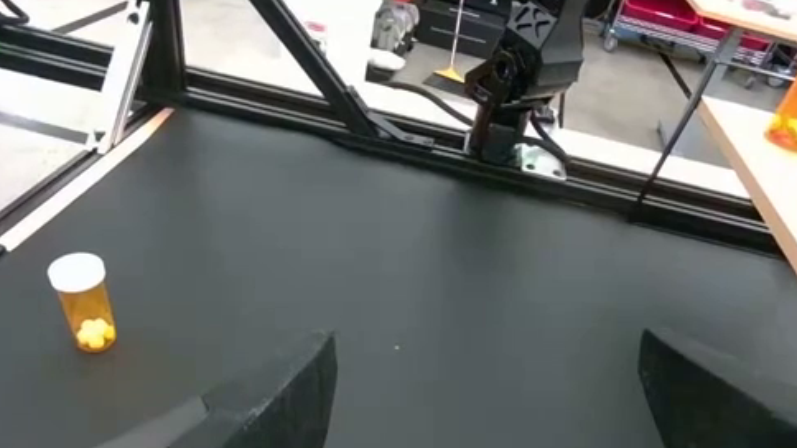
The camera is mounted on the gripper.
how far to the white cap at (76, 270) from the fingertips
Report lengths in cm. -> ~28.8 centimetres
